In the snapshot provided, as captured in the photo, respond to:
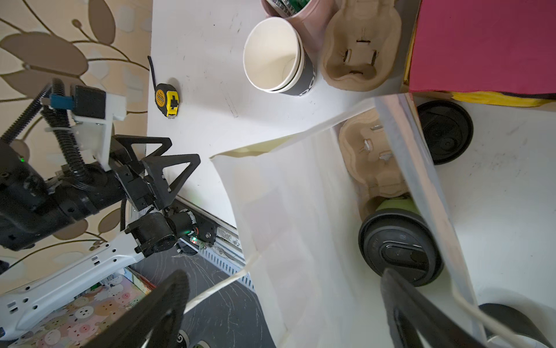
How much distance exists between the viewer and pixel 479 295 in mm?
301

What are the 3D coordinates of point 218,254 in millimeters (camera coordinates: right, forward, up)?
(-184, 537, -220)

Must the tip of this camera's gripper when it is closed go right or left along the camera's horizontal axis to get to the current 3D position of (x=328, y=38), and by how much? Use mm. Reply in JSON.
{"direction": "right", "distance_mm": 67}

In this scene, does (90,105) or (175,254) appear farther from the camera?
(175,254)

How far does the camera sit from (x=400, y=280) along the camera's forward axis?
0.09 m

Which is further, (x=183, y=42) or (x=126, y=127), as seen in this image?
(x=126, y=127)

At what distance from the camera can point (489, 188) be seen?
0.922ft

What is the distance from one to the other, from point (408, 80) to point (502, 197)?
20.7cm

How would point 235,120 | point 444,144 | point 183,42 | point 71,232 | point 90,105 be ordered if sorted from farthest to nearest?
point 71,232, point 183,42, point 235,120, point 444,144, point 90,105

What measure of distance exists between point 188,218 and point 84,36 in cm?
50.8

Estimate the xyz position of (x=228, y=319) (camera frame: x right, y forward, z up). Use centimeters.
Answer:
(-15.9, 54.3, -39.1)

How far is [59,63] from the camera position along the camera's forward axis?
473 millimetres

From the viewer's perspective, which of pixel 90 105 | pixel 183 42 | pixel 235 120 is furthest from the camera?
pixel 183 42

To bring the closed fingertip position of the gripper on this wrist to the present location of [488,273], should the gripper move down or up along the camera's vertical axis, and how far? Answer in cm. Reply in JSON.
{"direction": "down", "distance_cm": 9.7}

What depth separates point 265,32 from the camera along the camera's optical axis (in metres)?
0.27

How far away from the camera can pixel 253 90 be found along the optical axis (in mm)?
434

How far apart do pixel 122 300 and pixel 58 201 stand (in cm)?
65.8

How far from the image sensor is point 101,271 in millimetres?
375

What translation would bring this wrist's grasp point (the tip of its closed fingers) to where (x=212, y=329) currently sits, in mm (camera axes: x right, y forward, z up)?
(-213, 482, -395)

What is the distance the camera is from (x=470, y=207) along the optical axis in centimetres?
29.3

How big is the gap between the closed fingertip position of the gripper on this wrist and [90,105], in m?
0.28

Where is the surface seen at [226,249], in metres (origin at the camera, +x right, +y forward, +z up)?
(-0.159, 0.524, -0.203)

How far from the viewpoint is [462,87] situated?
239mm

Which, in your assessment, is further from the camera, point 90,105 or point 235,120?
point 235,120

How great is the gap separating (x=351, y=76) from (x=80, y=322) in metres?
0.96

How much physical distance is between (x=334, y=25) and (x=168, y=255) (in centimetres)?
73.8

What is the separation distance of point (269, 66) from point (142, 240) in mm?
425
